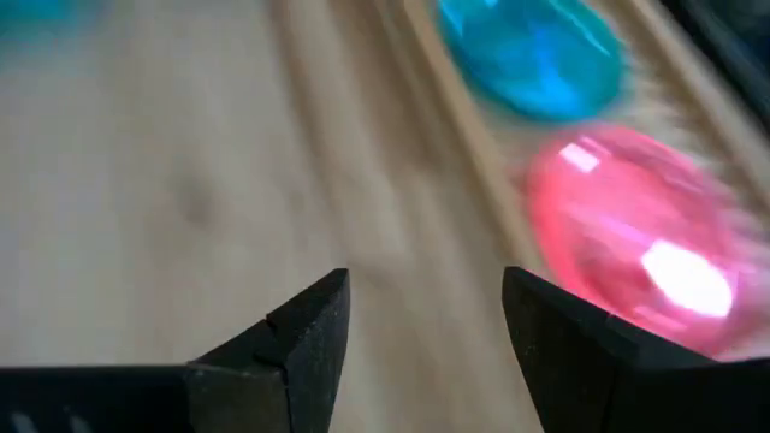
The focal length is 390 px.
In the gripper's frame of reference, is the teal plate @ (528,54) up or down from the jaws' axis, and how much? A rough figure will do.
Up: 7 cm.
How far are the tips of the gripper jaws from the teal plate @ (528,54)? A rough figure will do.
About 27 cm.
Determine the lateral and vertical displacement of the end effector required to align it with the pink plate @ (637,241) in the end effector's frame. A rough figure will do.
Right: 16 cm, then down: 5 cm.
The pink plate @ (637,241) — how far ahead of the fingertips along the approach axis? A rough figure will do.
About 15 cm.
